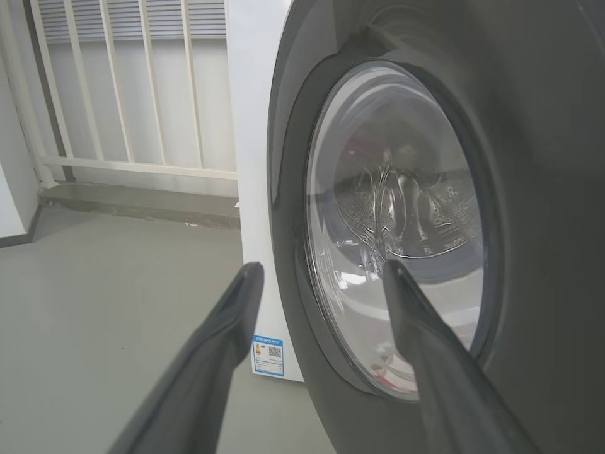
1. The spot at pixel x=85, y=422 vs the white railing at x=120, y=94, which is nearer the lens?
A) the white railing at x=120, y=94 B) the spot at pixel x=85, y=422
B)
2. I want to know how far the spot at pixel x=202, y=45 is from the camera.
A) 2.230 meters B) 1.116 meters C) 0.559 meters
B)
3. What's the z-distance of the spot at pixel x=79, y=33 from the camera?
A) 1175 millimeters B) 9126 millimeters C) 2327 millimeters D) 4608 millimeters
A)
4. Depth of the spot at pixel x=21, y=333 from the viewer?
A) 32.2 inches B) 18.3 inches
A)
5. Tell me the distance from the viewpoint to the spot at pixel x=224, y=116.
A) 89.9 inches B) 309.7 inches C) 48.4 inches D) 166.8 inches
C)
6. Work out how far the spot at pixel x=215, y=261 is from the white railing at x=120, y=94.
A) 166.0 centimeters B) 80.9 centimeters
B)
